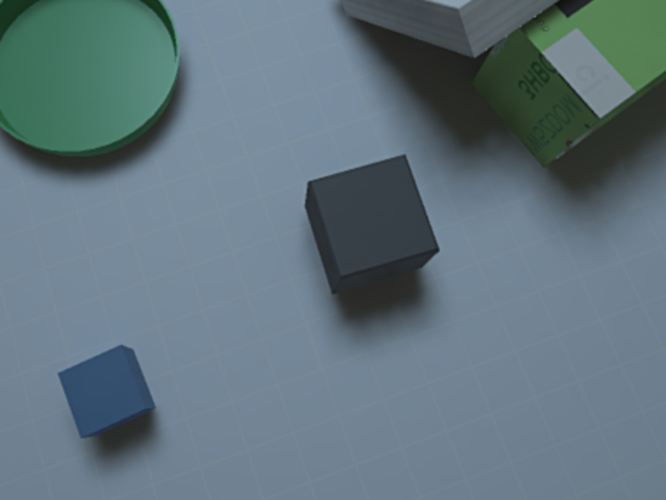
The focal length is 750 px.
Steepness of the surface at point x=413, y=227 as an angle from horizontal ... 0°
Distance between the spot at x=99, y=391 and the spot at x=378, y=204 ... 14.7 cm
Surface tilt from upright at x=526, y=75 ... 0°
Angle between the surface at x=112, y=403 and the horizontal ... 0°
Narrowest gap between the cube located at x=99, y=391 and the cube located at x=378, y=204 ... 9.8 cm
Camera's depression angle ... 78°
